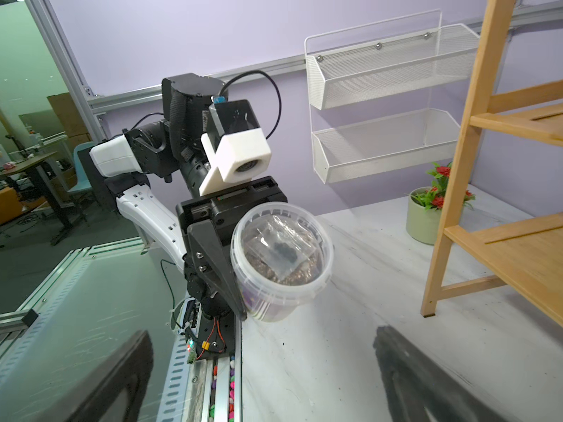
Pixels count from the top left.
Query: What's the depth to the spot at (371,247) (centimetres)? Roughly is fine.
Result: Somewhere near 60 cm.
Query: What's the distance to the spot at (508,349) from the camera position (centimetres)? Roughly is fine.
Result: The spot at (508,349) sits about 39 cm away.
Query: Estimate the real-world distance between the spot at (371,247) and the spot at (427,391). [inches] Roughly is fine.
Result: About 22 in.
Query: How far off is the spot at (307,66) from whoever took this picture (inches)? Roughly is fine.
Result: Around 22 in.
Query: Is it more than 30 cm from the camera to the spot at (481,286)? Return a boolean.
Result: True
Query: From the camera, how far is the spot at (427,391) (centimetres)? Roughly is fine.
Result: Approximately 7 cm.
